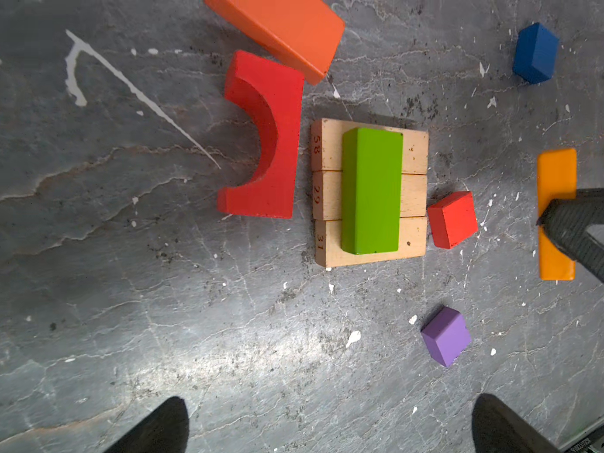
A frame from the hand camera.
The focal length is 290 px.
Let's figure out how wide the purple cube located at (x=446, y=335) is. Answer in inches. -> about 1.4 inches
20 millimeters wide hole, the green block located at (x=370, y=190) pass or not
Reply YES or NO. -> NO
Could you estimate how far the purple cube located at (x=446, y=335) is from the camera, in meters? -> about 0.216 meters
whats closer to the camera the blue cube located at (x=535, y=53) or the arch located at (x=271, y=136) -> the arch
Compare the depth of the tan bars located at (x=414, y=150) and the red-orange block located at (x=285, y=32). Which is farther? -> the tan bars
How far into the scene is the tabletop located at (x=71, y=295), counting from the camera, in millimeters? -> about 124 millimeters
